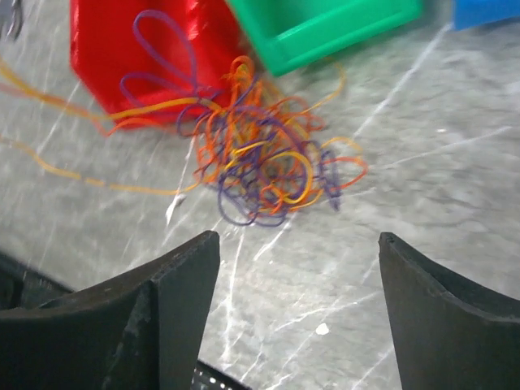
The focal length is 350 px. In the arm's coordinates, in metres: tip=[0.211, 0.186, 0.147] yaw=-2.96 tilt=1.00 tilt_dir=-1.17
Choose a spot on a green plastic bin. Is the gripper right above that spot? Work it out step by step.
Green plastic bin: pixel (298, 30)
Where the gripper would land: (361, 232)
Error right in the image ≈ -0.035 m
Error up in the image ≈ 0.149 m
Image right, in the arm's axes = (cos(yaw), sin(yaw)) = (cos(-2.96), sin(-2.96)) = (-0.984, -0.181)
Image up, in the arm's axes = (-sin(yaw), cos(yaw)) = (0.181, -0.984)
Move = error right · image right + error up · image up = -0.035 · (-0.984, -0.181) + 0.149 · (0.181, -0.984) = (0.061, -0.140) m
New position = tip + move = (0.211, 0.186) + (0.061, -0.140) = (0.272, 0.046) m
Distance to move = √(0.061² + (-0.140)²) = 0.153 m
Lined up (within 0.02 m)? 0.153 ≥ 0.02, so no
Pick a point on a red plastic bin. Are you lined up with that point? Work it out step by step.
Red plastic bin: pixel (110, 56)
Where the gripper would land: (361, 232)
Error right in the image ≈ -0.208 m
Error up in the image ≈ 0.154 m
Image right, in the arm's axes = (cos(yaw), sin(yaw)) = (cos(-2.96), sin(-2.96)) = (-0.984, -0.181)
Image up, in the arm's axes = (-sin(yaw), cos(yaw)) = (0.181, -0.984)
Move = error right · image right + error up · image up = -0.208 · (-0.984, -0.181) + 0.154 · (0.181, -0.984) = (0.233, -0.114) m
New position = tip + move = (0.211, 0.186) + (0.233, -0.114) = (0.444, 0.072) m
Distance to move = √(0.233² + (-0.114)²) = 0.259 m
Lined up (within 0.02 m)? 0.259 ≥ 0.02, so no
